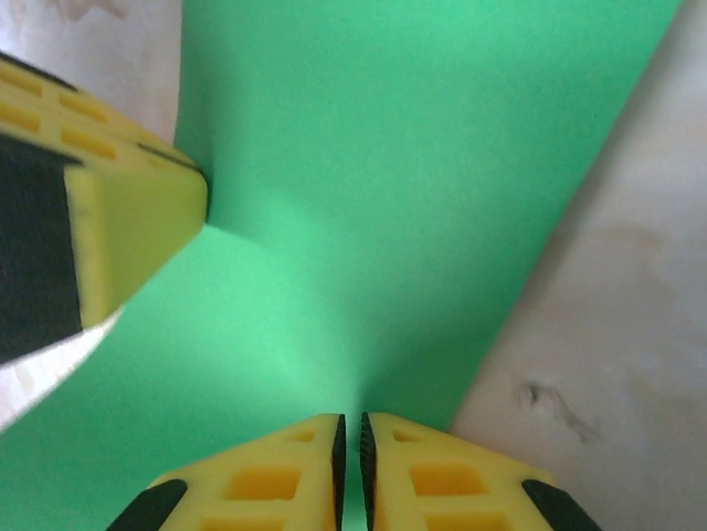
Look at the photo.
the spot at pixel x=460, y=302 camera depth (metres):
0.08
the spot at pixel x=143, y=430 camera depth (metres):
0.14
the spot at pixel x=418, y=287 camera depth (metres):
0.08
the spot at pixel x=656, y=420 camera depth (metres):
0.06
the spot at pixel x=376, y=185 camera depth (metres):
0.08
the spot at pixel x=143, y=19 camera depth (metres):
0.11
